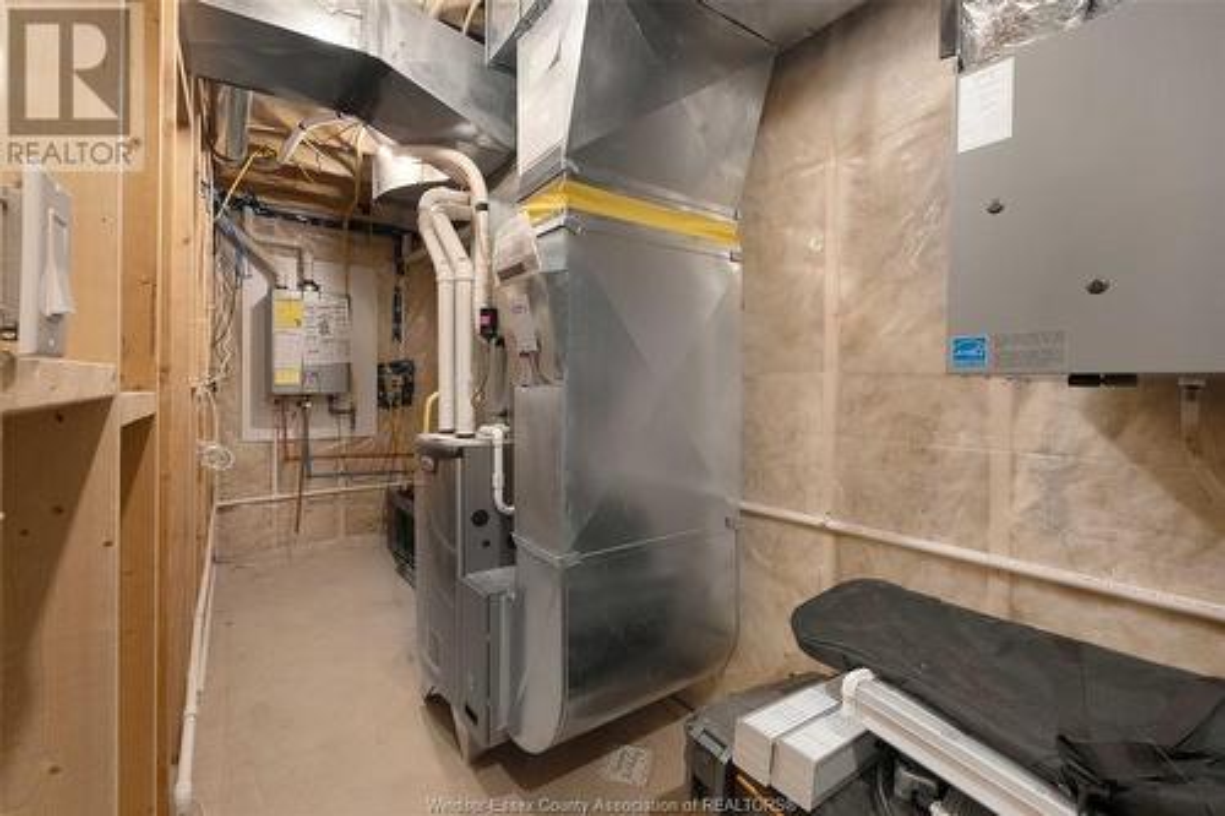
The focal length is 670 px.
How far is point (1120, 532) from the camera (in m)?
1.33
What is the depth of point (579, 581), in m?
1.70
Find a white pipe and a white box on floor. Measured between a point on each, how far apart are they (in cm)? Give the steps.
White pipe: at (444, 297), depth ≈ 214.8 cm
White box on floor: at (777, 726), depth ≈ 131.5 cm
Offset across the image ≈ 131.3 cm
Depth offset = 214.8 − 131.5 = 83.3 cm
Distance = √(offset across the image² + depth offset²) = √(131.3² + 83.3²) = 155.5 cm
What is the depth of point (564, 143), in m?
1.62
